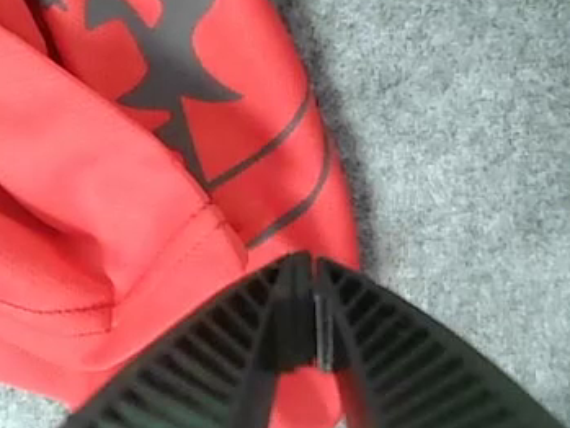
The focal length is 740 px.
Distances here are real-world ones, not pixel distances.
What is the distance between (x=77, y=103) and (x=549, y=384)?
0.573 ft

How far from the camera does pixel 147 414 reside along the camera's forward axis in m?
0.090

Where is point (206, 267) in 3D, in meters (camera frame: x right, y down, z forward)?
(-0.019, 0.013, 0.190)

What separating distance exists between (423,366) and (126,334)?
0.421 ft

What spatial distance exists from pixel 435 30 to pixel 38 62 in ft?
0.363

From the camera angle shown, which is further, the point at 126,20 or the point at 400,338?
the point at 126,20

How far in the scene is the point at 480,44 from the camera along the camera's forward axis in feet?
0.703

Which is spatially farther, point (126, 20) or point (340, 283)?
point (126, 20)

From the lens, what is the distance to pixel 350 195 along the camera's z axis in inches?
9.25

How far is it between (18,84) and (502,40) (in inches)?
5.29

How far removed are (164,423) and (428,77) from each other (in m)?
0.158

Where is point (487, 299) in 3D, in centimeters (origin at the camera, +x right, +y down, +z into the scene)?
(6.6, 2.8, 24.1)

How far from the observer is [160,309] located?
0.661 ft

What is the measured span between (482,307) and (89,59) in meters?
0.144

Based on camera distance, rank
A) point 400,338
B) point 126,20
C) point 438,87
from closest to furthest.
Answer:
1. point 400,338
2. point 126,20
3. point 438,87

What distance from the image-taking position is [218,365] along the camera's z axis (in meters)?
0.099

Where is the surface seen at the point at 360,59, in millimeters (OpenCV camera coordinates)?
(23, -47, 221)

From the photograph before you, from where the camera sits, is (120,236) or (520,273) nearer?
(120,236)

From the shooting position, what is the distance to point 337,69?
8.76 inches

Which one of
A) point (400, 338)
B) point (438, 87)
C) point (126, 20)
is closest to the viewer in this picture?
point (400, 338)

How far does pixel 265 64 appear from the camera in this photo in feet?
0.665

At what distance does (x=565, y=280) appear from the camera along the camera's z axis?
235 mm

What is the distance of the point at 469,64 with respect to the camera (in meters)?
0.217
